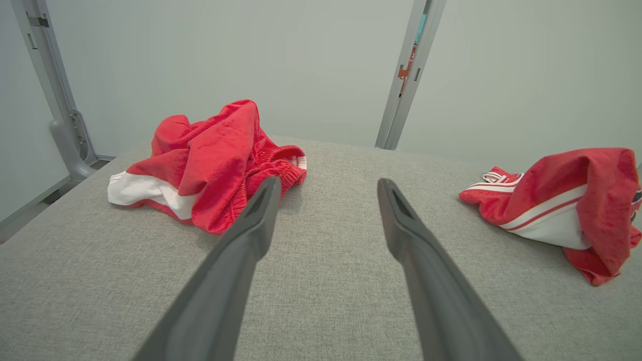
Distance from camera to the shorts at [211, 150] minus distance to point [231, 308]: what is it? A rough figure will do.
=> 16 centimeters
The jersey at [567, 200] is how far from the camera? A rough figure will do.
=> 25 centimeters
Estimate depth: point [475, 261]. A rough figure will do.
=> 26 centimeters
